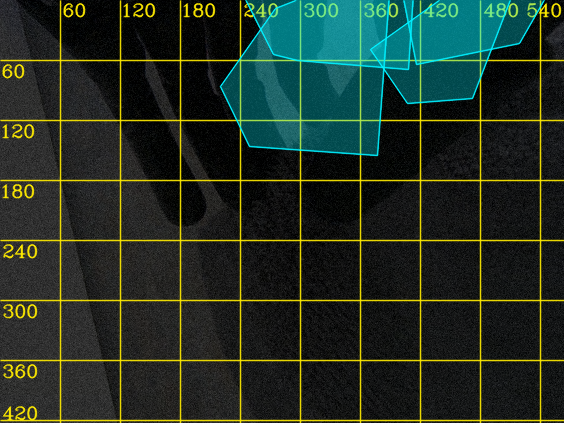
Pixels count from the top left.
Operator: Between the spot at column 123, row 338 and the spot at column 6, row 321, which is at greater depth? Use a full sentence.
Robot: Of the spot at column 123, row 338 and the spot at column 6, row 321, the one with the larger depth is the spot at column 123, row 338.
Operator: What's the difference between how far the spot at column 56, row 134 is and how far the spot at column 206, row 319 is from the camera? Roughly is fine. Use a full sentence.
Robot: Relative to the camera, the spot at column 56, row 134 is deeper than the spot at column 206, row 319 by 12 centimeters.
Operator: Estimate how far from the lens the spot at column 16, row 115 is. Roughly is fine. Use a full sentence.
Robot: The spot at column 16, row 115 is at a depth of 61 centimeters.
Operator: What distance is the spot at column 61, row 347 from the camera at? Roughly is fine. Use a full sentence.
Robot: The distance from the camera to the spot at column 61, row 347 comes out to 50 centimeters.
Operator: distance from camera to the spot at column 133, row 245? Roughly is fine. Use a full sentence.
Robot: Seen from the camera, the spot at column 133, row 245 lies at a depth of 58 centimeters.
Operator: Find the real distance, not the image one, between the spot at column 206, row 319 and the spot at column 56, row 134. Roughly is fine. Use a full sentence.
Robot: A string stretched from the spot at column 206, row 319 to the spot at column 56, row 134 would measure 46 centimeters.
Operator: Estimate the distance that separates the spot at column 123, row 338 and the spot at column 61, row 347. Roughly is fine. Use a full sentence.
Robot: In the real scene, the spot at column 123, row 338 and the spot at column 61, row 347 are separated by 8 centimeters, point to point.
